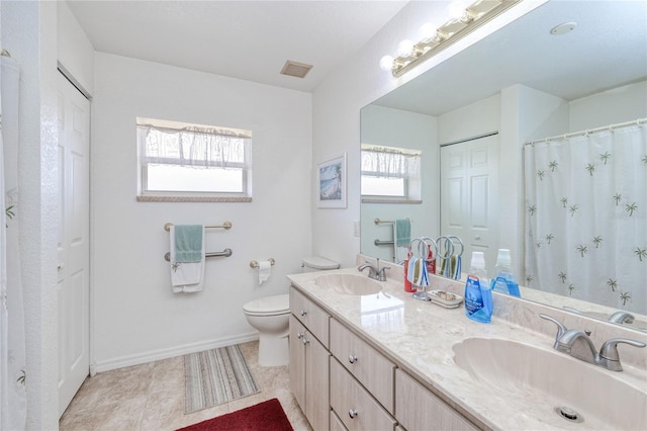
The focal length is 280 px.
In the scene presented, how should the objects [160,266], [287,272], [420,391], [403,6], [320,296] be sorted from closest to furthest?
[420,391] → [320,296] → [403,6] → [160,266] → [287,272]

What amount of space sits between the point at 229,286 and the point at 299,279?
3.50ft

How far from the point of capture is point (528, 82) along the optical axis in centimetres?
105

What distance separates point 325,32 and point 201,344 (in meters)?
2.57

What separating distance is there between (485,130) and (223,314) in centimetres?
235

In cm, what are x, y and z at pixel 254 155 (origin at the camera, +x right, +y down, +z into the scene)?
(-62, -54, 250)

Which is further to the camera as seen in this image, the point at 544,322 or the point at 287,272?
the point at 287,272

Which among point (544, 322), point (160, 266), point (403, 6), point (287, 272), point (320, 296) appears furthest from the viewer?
point (287, 272)

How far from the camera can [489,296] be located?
3.34 feet

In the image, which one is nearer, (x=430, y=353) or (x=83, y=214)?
(x=430, y=353)

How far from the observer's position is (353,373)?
1.05 m

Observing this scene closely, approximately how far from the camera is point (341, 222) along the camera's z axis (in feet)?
7.34

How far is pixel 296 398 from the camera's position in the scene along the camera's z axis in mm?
1631

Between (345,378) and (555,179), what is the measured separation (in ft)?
3.51

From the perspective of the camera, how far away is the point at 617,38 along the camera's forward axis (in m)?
0.84

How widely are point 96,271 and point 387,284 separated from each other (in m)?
2.07

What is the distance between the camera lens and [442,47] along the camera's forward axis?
4.45 ft

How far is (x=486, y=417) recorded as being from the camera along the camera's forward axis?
1.84 feet

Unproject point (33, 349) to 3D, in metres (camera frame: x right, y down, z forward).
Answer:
(-1.08, 0.50, 1.03)

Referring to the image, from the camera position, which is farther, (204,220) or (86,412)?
(204,220)

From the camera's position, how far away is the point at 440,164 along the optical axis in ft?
4.70

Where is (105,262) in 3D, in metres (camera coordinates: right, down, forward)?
(-1.61, 0.35, 2.05)

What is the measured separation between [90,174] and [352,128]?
6.29 feet
